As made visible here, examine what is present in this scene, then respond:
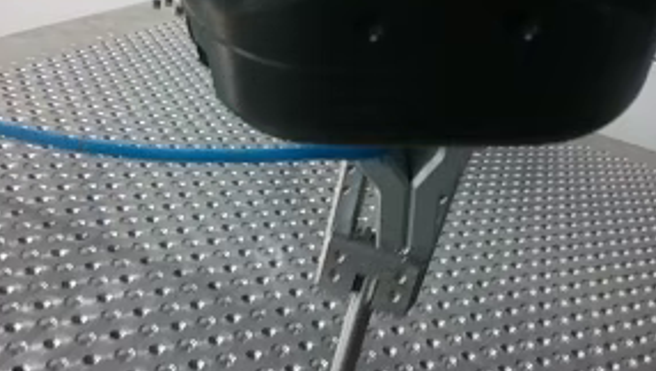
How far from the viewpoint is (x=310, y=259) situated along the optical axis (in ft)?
1.390

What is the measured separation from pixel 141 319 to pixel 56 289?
0.045m

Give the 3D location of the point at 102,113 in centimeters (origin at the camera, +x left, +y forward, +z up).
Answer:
(17.4, 54.5, 5.6)

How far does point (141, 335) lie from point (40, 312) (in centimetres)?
4.8

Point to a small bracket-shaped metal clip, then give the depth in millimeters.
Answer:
[358, 266], 207 millimeters

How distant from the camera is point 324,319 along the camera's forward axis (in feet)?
1.224

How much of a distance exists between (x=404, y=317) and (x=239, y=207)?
13.8 cm

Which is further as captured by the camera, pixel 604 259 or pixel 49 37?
pixel 49 37

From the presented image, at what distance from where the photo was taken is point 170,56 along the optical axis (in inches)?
27.70

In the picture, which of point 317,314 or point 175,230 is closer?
point 317,314

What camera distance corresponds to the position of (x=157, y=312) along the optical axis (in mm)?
350

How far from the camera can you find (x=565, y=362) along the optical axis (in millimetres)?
385

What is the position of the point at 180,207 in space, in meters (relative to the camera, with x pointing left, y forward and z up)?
(0.094, 0.446, -0.014)

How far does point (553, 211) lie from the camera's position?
1.867 feet

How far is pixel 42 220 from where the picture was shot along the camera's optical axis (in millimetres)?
399

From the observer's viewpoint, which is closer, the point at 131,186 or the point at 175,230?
the point at 175,230

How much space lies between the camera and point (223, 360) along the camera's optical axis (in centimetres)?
33.2

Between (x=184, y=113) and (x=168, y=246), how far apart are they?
0.659 ft
